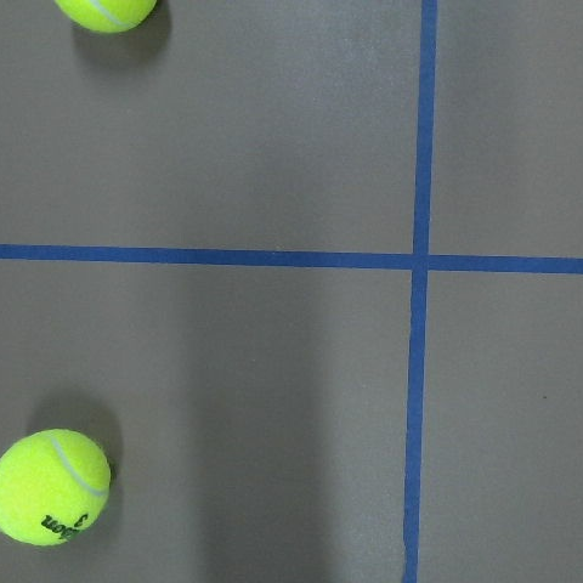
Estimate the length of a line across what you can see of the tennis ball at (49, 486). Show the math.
Physical size ≈ 6.6 cm
Opposite edges: (49, 430), (49, 544)
Apparent size = 544 - 430 = 114 px
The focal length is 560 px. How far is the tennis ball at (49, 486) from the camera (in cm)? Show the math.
Distance from the camera = focal length · physical size / apparent size = 560 · 6.6 / 114 = 32.4 cm
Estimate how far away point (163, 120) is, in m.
0.378
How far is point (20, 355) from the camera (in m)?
0.387
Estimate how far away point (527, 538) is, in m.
0.361
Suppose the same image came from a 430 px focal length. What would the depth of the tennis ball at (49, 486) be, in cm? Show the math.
Distance from the camera = focal length · physical size / apparent size = 430 · 6.6 / 114 = 24.9 cm
